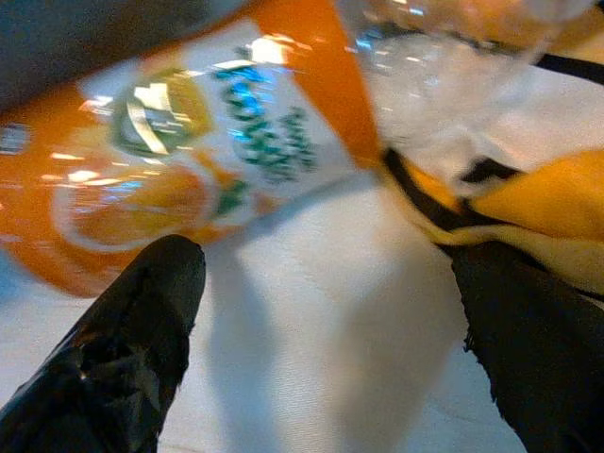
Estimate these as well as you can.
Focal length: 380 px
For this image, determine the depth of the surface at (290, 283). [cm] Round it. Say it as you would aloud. twelve centimetres
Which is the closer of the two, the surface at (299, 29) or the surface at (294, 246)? the surface at (299, 29)
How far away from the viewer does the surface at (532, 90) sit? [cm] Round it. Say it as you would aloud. ten centimetres
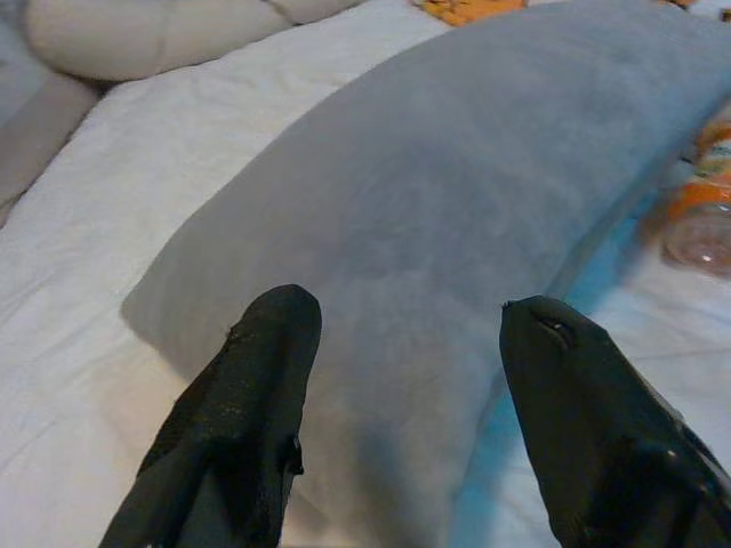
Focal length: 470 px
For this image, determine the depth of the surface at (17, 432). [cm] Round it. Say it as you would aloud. thirty-four centimetres
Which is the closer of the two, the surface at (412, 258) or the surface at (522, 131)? the surface at (412, 258)
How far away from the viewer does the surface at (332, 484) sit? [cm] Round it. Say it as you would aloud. sixteen centimetres
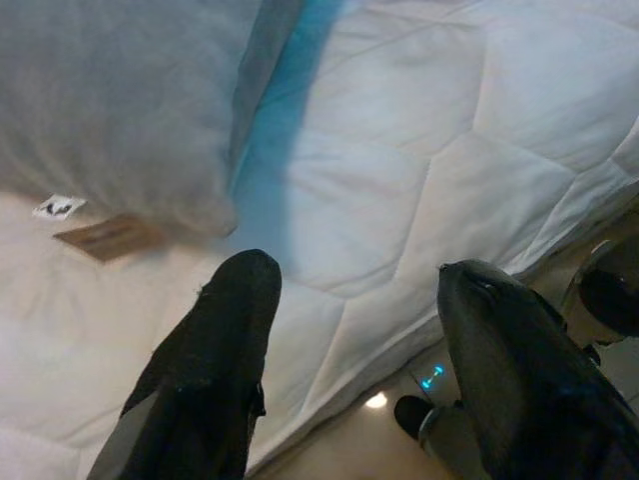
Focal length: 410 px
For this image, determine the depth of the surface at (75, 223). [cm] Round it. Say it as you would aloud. twenty-one centimetres
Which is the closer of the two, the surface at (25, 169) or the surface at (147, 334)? the surface at (25, 169)
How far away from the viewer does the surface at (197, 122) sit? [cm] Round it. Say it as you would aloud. seventeen centimetres
